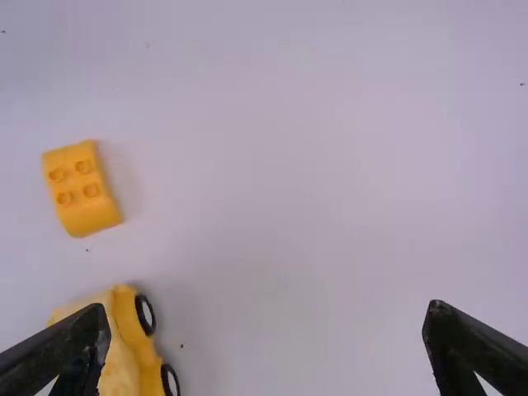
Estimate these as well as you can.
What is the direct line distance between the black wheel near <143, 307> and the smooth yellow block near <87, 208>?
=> Somewhere around 70 mm.
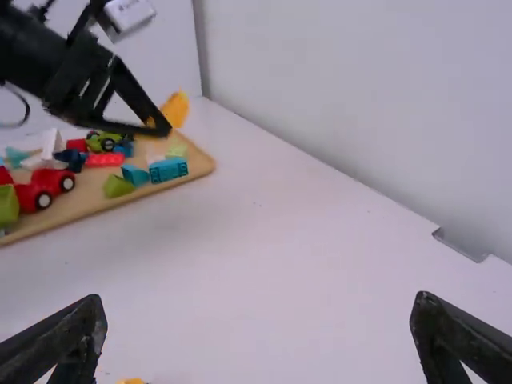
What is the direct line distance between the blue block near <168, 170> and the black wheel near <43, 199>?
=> Somewhere around 187 mm.
